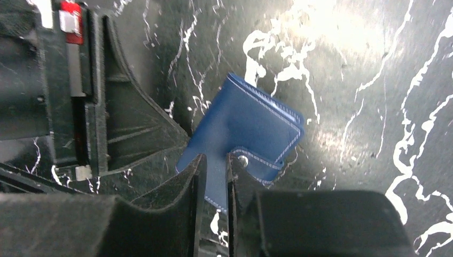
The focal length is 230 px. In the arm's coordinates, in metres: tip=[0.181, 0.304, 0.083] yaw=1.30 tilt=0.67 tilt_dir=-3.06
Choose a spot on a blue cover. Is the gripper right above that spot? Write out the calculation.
Blue cover: pixel (249, 127)
Spot straight below the gripper: (232, 137)
Error right in the image ≈ 0.014 m
Error up in the image ≈ 0.010 m
Image right, in the arm's axes = (cos(yaw), sin(yaw)) = (cos(1.30), sin(1.30)) = (0.267, 0.964)
Image up, in the arm's axes = (-sin(yaw), cos(yaw)) = (-0.964, 0.267)
Move = error right × image right + error up × image up = 0.014 × (0.267, 0.964) + 0.010 × (-0.964, 0.267) = (-0.006, 0.016) m
Target = tip + move = (0.181, 0.304) + (-0.006, 0.016) = (0.175, 0.320) m
Length of the move = √((-0.006)² + 0.016²) = 0.017 m
Lined up (within 0.02 m)? 0.017 < 0.02, so yes
